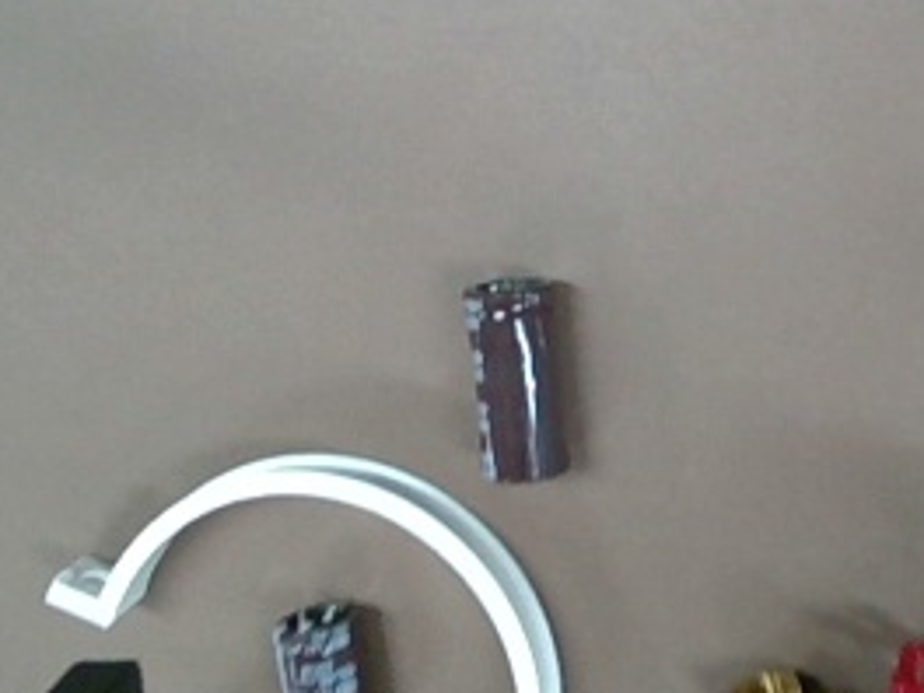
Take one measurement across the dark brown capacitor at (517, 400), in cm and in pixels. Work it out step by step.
Real size ≈ 6.4 cm
Endpoints: (508, 277), (524, 480)
Size in pixels = √((524 - 508)² + (480 - 277)²) = 204 px
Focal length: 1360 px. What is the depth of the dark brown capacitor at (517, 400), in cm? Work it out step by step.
Depth = focal length × real size / size in pixels = 1360 × 6.4 / 204 = 42.7 cm
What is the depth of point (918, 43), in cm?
41.6
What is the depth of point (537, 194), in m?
0.442
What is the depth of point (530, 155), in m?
0.441
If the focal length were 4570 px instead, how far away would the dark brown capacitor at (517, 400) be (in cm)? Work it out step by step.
Depth = focal length × real size / size in pixels = 4570 × 6.4 / 204 = 143.4 cm
